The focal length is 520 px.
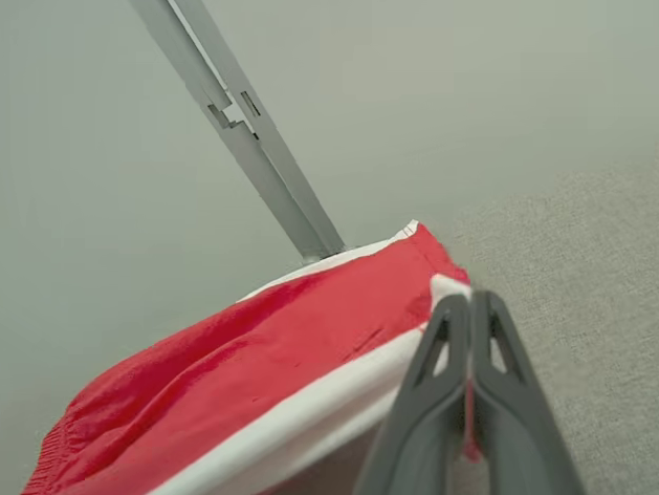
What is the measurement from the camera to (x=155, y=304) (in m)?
0.963

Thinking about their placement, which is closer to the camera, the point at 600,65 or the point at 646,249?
the point at 646,249

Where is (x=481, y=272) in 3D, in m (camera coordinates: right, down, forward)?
(0.107, 0.018, 0.356)

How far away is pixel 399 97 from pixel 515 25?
17.8cm

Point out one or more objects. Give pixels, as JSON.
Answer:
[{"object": "garment", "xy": [223, 386]}]

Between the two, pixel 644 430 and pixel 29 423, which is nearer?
pixel 644 430

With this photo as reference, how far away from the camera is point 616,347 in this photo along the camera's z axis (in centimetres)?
24.5

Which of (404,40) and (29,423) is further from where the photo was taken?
(404,40)

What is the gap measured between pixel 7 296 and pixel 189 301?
29.8 centimetres

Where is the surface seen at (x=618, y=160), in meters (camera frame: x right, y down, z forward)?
(0.238, -0.073, 0.395)

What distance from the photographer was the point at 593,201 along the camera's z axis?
361mm

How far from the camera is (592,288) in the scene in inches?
11.32

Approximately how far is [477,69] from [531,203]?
0.347 metres

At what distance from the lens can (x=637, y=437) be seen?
202 millimetres

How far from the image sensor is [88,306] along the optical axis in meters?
0.983

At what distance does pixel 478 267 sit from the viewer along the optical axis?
359 mm

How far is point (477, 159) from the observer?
743 mm

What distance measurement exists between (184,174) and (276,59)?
0.226m
